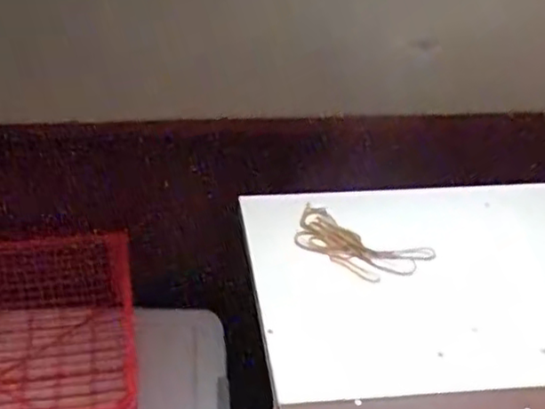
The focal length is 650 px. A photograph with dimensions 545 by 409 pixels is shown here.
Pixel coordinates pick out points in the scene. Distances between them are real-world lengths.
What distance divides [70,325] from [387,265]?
0.63m

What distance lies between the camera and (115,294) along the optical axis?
107.4 cm

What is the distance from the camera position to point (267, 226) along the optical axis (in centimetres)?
68.3

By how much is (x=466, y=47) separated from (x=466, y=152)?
198 mm

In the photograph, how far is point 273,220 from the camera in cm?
68.9

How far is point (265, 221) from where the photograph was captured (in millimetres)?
688

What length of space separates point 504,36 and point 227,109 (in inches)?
16.87

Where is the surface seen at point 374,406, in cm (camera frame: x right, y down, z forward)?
(7.8, 15.4, 50.3)

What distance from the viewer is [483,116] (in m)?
1.07

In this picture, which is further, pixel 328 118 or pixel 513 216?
pixel 328 118

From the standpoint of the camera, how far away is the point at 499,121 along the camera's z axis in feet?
3.53

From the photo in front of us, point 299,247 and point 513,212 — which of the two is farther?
point 513,212

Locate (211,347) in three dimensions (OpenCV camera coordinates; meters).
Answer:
(-0.102, 0.236, 1.081)

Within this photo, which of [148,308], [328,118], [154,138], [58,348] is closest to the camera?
[154,138]

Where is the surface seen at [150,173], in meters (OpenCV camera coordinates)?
(-0.143, -0.036, 0.759)

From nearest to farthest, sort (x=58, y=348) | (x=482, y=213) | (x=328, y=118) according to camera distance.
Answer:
(x=482, y=213) → (x=328, y=118) → (x=58, y=348)

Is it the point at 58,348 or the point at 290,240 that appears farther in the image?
the point at 58,348

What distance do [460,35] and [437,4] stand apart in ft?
0.31

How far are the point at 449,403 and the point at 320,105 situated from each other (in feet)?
1.75

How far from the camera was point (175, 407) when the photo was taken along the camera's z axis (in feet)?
3.44

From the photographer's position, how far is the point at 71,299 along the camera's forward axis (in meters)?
1.10

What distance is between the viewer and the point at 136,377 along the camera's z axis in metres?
1.03

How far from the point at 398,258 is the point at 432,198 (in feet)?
0.40
